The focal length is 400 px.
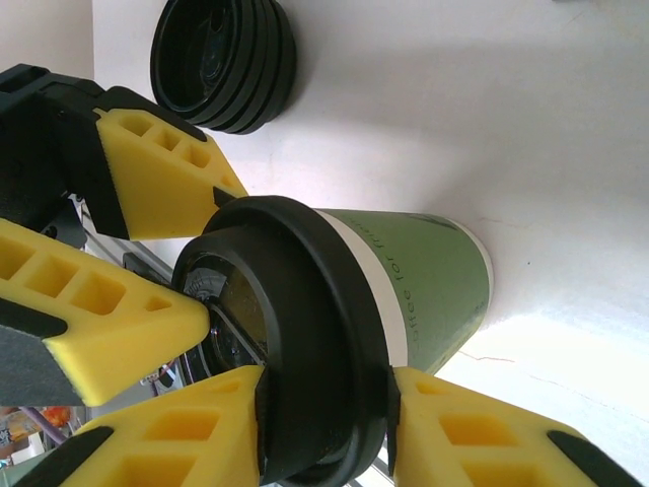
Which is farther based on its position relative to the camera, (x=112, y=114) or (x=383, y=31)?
(x=383, y=31)

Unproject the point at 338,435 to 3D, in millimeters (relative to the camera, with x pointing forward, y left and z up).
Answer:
(97, -4, -47)

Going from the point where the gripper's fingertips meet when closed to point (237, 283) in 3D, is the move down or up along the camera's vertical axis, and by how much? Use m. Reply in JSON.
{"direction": "up", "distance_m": 0.023}

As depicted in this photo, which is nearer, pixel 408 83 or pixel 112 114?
pixel 112 114

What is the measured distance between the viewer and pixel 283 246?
0.103 m

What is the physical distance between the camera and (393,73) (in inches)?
8.08

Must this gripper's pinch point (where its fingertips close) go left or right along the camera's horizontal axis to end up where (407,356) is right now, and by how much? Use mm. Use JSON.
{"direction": "right", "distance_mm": 22}

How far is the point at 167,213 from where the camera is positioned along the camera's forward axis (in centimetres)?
15.9

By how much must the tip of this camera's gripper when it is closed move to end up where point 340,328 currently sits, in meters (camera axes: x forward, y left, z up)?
(0.001, -0.003, 0.014)

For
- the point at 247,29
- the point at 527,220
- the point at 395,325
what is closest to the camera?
the point at 395,325

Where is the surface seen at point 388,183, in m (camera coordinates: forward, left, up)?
(0.216, -0.036, 0.033)

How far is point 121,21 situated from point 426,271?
1.619ft

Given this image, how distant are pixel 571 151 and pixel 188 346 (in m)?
0.156

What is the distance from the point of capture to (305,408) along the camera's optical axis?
0.293 feet

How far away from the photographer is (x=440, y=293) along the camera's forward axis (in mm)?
131

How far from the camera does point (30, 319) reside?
0.089 meters

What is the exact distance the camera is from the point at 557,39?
152 millimetres

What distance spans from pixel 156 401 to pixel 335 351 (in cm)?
4.0

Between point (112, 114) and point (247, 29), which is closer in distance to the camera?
point (112, 114)

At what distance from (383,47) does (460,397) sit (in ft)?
0.616

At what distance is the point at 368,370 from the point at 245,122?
7.84 inches

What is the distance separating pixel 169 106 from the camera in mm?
250

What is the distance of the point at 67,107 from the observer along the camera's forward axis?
0.134m

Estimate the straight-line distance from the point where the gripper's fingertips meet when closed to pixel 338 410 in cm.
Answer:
0.6

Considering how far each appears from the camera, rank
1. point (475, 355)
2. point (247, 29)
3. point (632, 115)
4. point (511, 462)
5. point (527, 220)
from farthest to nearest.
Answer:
point (247, 29)
point (475, 355)
point (527, 220)
point (632, 115)
point (511, 462)

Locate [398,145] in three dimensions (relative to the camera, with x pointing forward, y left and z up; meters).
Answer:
(0.209, -0.040, 0.051)
